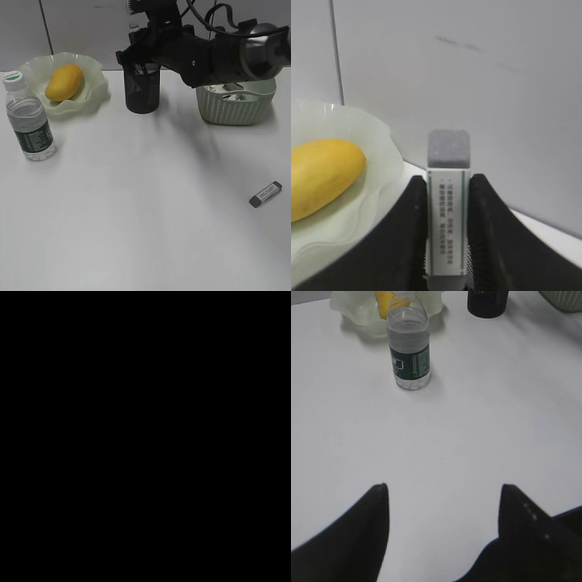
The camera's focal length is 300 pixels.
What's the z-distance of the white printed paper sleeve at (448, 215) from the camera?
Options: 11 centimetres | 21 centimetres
11 centimetres
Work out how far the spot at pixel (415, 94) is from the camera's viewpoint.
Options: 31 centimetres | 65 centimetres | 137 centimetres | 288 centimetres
31 centimetres
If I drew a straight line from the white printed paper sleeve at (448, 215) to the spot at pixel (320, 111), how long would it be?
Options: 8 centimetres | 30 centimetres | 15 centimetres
30 centimetres
